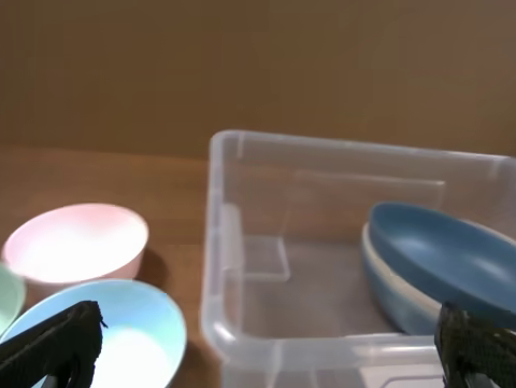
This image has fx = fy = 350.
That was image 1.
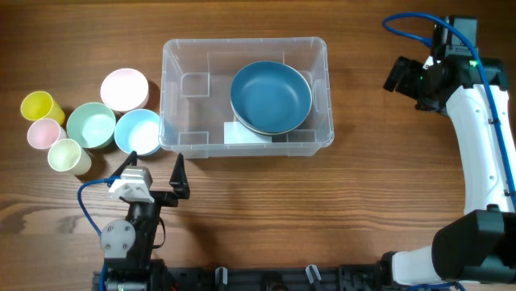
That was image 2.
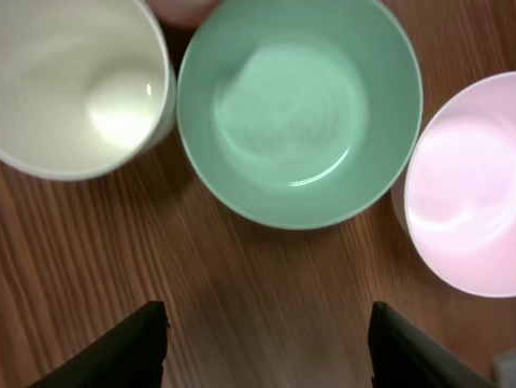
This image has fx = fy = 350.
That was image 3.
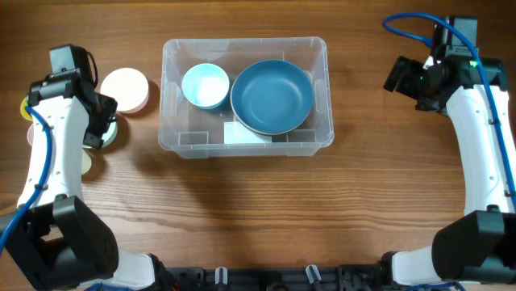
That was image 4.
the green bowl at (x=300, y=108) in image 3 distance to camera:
0.212 m.
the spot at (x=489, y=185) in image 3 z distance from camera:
0.221 m.
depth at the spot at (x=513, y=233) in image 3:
0.210 m.
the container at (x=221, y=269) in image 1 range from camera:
0.186 m.
